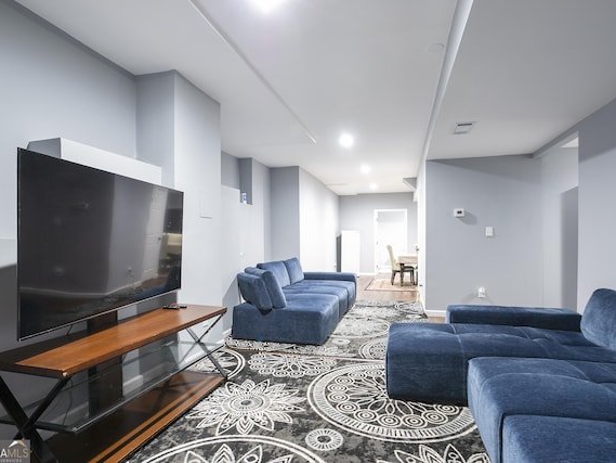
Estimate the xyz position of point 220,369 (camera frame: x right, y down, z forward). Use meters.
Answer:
(-0.70, 1.09, 2.70)

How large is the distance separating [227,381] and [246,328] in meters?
1.13

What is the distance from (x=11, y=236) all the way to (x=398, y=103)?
10.9 ft

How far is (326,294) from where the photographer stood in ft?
14.7

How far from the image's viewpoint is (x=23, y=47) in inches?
77.1

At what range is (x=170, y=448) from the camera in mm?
1868

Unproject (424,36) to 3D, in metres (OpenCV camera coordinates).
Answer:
(0.80, -1.33, 2.32)

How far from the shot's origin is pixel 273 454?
180 centimetres

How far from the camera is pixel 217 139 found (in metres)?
3.34

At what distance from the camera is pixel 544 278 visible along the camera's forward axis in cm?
461

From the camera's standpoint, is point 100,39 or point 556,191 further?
point 556,191

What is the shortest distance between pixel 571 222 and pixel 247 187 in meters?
4.58

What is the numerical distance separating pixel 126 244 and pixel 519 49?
265cm

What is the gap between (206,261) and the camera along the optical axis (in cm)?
314

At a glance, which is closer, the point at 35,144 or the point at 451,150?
the point at 35,144

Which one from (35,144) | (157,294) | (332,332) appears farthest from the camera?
(332,332)

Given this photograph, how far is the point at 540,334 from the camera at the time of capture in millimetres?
2534

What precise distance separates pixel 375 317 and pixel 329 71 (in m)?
3.42

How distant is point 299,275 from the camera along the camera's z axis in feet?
18.7

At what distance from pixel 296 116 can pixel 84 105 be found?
2.08m

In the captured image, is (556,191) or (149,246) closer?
(149,246)

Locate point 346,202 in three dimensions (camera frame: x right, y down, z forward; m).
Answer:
(1.22, -0.91, 10.69)

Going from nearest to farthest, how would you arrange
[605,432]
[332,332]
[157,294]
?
[605,432] < [157,294] < [332,332]
